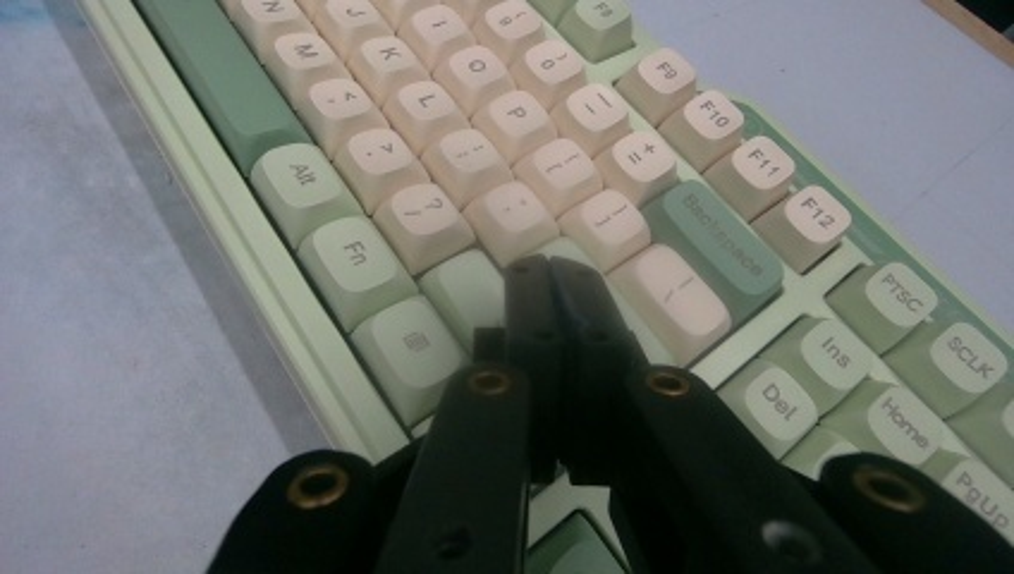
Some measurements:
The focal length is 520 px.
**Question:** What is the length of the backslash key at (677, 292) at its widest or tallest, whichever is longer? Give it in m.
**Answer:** It measures roughly 0.026 m.

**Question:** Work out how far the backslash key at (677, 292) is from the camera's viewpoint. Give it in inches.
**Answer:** Approximately 4.6 in.

